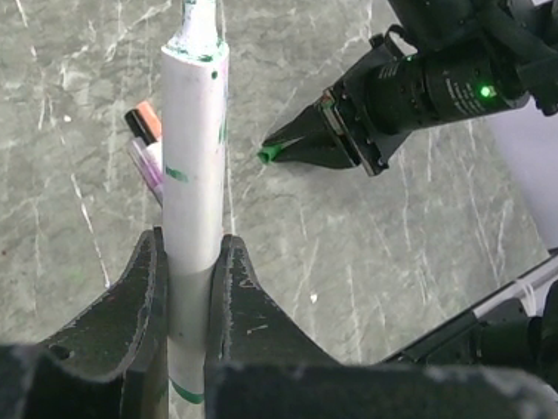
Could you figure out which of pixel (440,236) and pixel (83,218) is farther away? pixel (440,236)
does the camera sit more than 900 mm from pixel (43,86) No
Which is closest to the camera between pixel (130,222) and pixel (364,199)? pixel (130,222)
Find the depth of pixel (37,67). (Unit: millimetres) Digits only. 397
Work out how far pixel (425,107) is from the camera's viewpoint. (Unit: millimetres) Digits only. 419
